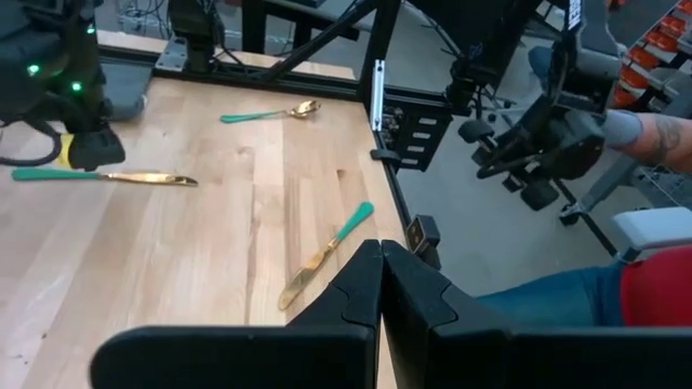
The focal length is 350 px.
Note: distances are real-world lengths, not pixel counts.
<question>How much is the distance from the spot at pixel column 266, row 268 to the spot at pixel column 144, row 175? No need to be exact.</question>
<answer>24 cm</answer>
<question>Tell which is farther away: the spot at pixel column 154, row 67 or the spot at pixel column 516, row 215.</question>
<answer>the spot at pixel column 516, row 215</answer>
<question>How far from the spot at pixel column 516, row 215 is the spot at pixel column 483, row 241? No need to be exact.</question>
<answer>37 cm</answer>
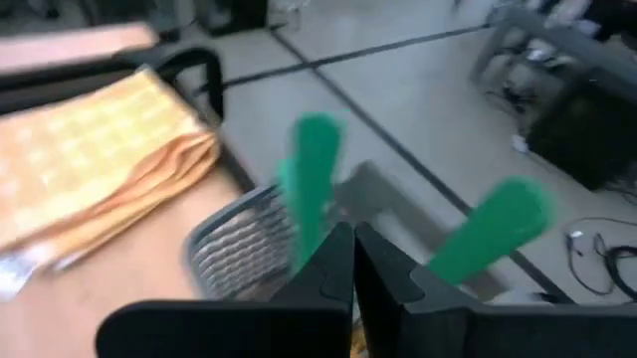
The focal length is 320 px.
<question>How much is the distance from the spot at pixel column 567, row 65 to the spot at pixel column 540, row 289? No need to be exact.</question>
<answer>166 cm</answer>
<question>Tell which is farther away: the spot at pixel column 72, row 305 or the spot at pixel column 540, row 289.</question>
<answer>the spot at pixel column 540, row 289</answer>
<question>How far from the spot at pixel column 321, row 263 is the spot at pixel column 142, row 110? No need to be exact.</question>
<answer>41 cm</answer>
